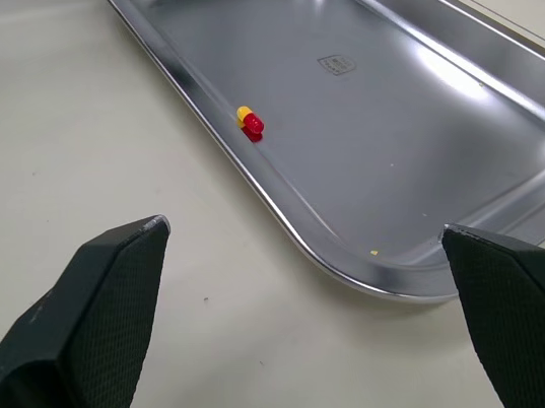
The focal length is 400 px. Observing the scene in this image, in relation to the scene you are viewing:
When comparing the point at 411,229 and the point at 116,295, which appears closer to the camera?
the point at 116,295

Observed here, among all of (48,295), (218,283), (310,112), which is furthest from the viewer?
(310,112)

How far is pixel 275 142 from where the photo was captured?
0.208 m

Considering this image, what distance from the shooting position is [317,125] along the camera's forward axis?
22.0 centimetres

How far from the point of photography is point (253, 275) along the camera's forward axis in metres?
0.159

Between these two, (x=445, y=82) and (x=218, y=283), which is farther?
(x=445, y=82)

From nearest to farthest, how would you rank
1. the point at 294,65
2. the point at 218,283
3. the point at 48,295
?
the point at 48,295 → the point at 218,283 → the point at 294,65

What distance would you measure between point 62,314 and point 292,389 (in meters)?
0.093

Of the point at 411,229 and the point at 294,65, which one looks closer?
the point at 411,229

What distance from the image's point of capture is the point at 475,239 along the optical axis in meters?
0.089

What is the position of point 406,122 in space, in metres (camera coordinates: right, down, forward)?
(0.077, -0.047, 0.226)

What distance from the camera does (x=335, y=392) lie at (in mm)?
131

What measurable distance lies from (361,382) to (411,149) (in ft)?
0.415

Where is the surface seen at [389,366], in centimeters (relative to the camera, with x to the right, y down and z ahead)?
(4.0, 5.7, 13.6)

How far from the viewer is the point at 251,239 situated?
0.172m

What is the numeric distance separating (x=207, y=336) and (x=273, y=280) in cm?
3.3

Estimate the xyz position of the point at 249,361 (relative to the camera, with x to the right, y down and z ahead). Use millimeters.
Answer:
(-8, 54, 137)

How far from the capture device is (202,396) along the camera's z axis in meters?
0.127

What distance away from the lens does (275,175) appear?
161mm

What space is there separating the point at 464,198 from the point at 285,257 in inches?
3.72

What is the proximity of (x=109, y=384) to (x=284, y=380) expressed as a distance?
7.9 cm

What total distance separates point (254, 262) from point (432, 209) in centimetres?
8.8

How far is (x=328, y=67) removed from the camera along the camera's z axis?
26.1 centimetres
